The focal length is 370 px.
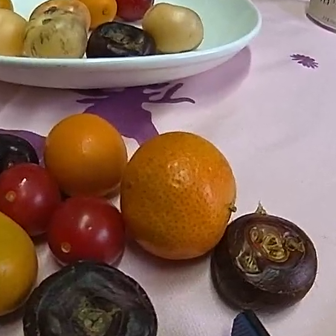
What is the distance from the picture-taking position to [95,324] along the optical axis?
0.103 metres

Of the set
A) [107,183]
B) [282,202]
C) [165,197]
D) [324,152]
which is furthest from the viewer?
[324,152]

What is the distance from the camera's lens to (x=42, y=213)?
0.129 m

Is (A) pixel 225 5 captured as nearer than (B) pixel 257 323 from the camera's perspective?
No

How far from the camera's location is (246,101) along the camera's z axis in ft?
0.776

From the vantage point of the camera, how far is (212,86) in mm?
243

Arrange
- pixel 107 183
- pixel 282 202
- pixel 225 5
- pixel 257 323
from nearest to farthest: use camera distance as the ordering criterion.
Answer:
pixel 257 323 < pixel 107 183 < pixel 282 202 < pixel 225 5

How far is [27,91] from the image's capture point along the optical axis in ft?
0.715

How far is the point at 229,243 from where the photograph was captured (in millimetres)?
133

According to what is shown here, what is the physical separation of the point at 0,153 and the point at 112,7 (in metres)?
0.171

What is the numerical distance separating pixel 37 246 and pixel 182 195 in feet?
0.206

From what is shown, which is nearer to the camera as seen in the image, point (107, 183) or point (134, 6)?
point (107, 183)

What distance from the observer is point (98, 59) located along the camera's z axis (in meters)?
0.180

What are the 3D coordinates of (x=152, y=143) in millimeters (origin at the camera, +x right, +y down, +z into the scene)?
(-6, -9, 137)

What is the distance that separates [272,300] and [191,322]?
0.031m

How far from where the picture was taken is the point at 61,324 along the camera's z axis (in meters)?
0.100

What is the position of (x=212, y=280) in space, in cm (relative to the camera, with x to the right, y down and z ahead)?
(1.8, 4.3, 14.1)

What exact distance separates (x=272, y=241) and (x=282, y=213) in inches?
1.62

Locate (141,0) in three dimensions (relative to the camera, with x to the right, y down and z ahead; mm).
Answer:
(-17, -135, 277)

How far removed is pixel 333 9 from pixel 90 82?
320 millimetres

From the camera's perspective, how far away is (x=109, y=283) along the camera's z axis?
0.112 meters

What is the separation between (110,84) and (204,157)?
0.093 m

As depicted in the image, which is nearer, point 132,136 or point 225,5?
point 132,136
